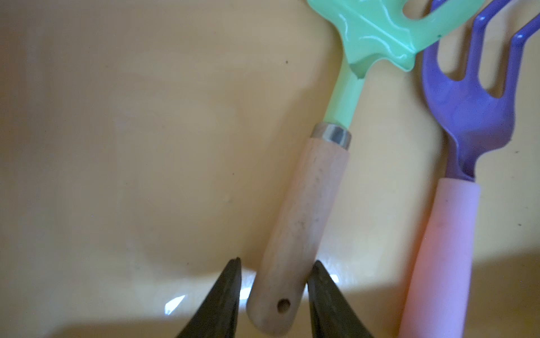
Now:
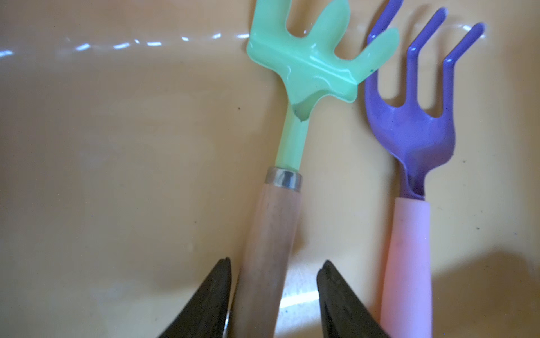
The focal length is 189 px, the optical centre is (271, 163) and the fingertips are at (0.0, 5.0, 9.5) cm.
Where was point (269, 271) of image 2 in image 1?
[309, 226]
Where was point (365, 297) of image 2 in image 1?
[393, 276]
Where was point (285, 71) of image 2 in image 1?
[342, 25]
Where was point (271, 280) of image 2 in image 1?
[311, 238]
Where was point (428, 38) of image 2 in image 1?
[501, 7]
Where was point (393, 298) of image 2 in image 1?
[426, 278]
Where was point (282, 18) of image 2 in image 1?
out of view
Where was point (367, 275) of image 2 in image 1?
[398, 254]
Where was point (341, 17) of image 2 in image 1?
out of view
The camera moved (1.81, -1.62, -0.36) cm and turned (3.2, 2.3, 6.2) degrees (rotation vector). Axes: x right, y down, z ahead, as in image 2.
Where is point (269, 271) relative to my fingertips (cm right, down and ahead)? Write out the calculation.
In image 1: (309, 226)
Lens distortion: small
Without the rotation = (309, 226) rotated by (-3.2, -2.3, -6.2) degrees = (309, 233)
Shift in x = 309 - 269 = 40 px
Pixels from centre = 309 - 271 = 38 px
Depth = (focal length * move right - pixels from centre * move ahead) / shift = (189 * 1.81 - 38 * (-0.36)) / 40 = (342.09 - (-13.68)) / 40 = 355.77 / 40 = 8.9 cm
Right of the camera ~ -0.1 cm
Down from the camera ~ 4.8 cm
From the fingertips = (right, down, depth) - fingertips = (-0.1, 4.8, 8.9) - (0.0, 5.0, 9.5) = (-0.1, -0.2, -0.6) cm
Would closing now pinch that exact spot? yes
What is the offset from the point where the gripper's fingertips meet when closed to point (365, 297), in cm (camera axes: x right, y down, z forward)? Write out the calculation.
In image 1: (393, 276)
Lens distortion: small
Without the rotation = (393, 276) rotated by (-3.2, -2.3, -6.2) degrees = (398, 274)
Shift in x = 398 - 365 = 33 px
Pixels from centre = 398 - 271 = 127 px
Depth = (focal length * move right - pixels from centre * move ahead) / shift = (189 * 1.81 - 127 * (-0.36)) / 33 = (342.09 - (-45.72)) / 33 = 387.81 / 33 = 11.8 cm
Right of the camera ~ 5.9 cm
Down from the camera ~ 7.8 cm
From the fingertips = (right, down, depth) - fingertips = (5.9, 7.8, 11.8) - (0.0, 5.0, 9.5) = (5.9, 2.8, 2.3) cm
Would closing now pinch that exact spot? no
